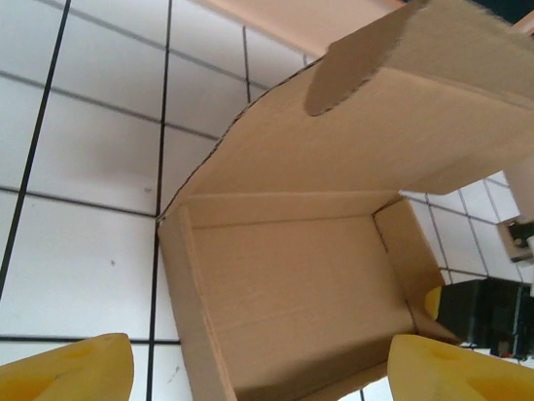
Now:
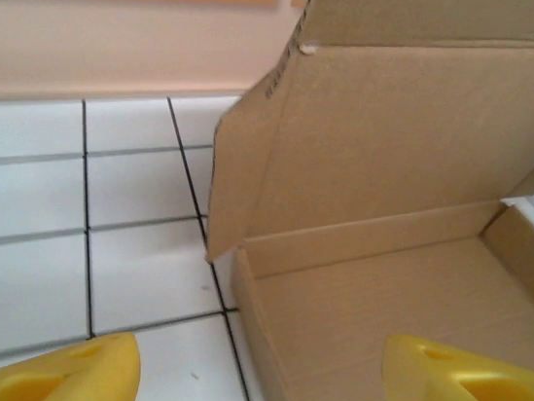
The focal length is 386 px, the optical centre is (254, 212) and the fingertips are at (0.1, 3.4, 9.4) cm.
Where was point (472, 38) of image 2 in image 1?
[460, 81]
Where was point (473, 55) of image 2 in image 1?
[450, 92]
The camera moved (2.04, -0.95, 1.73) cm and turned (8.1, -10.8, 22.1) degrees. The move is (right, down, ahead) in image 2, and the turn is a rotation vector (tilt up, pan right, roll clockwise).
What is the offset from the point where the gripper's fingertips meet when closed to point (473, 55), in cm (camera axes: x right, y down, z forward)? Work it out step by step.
In image 1: (450, 92)
Lens distortion: small
With the camera's turn undone = (450, 92) rotated by (-8.1, 10.8, -22.1) degrees = (482, 57)
Disparity in x = 482 - 473 = 9 px, too small to triangulate
Estimated depth ≈ 20.5 cm
Right of the camera = (x - centre x) * depth / focal length = (473 - 254) * 20.5 / 386 = 11.6 cm
Down from the camera = (y - centre y) * depth / focal length = (55 - 212) * 20.5 / 386 = -8.3 cm
From the fingertips = (right, down, depth) - fingertips = (11.6, -8.3, 20.5) - (0.1, 3.4, 9.4) = (11.5, -11.7, 11.1) cm
Between the fingers? no
